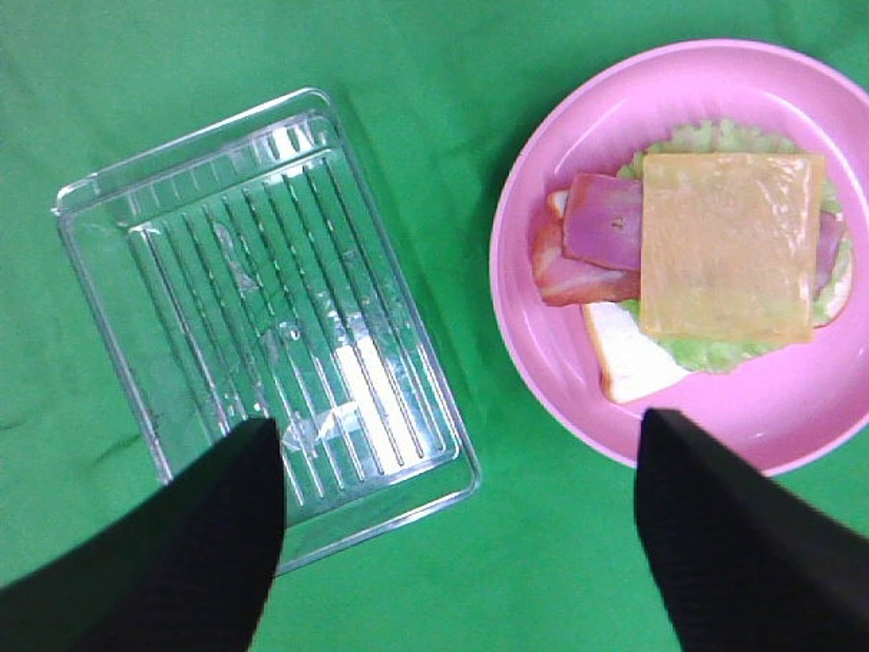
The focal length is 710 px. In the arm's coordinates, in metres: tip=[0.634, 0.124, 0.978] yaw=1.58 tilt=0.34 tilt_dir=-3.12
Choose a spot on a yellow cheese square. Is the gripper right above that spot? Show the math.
Yellow cheese square: pixel (732, 218)
Going straight down, the gripper lands at: (447, 326)
Gap right in the picture ≈ 0.132 m
Gap up in the picture ≈ 0.056 m
Picture right, in the arm's axes = (cos(yaw), sin(yaw)) = (cos(1.58), sin(1.58)) = (-0.009, 1.000)
Picture up, in the arm's axes = (-sin(yaw), cos(yaw)) = (-1.000, -0.009)
Move = gap right · picture right + gap up · picture up = 0.132 · (-0.009, 1.000) + 0.056 · (-1.000, -0.009) = (-0.057, 0.131) m
New position = tip + move = (0.634, 0.124) + (-0.057, 0.131) = (0.577, 0.255) m
Distance to move = √((-0.057)² + 0.131²) = 0.143 m
Lined up (within 0.02 m)? 0.143 ≥ 0.02, so no
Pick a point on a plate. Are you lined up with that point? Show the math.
Plate: pixel (798, 400)
Going straight down, the gripper lands at: (447, 326)
Gap right in the picture ≈ 0.176 m
Gap up in the picture ≈ -0.034 m
Picture right, in the arm's axes = (cos(yaw), sin(yaw)) = (cos(1.58), sin(1.58)) = (-0.009, 1.000)
Picture up, in the arm's axes = (-sin(yaw), cos(yaw)) = (-1.000, -0.009)
Move = gap right · picture right + gap up · picture up = 0.176 · (-0.009, 1.000) + (-0.034) · (-1.000, -0.009) = (0.032, 0.176) m
New position = tip + move = (0.634, 0.124) + (0.032, 0.176) = (0.666, 0.300) m
Distance to move = √(0.032² + 0.176²) = 0.179 m
Lined up (within 0.02 m)? 0.179 ≥ 0.02, so no
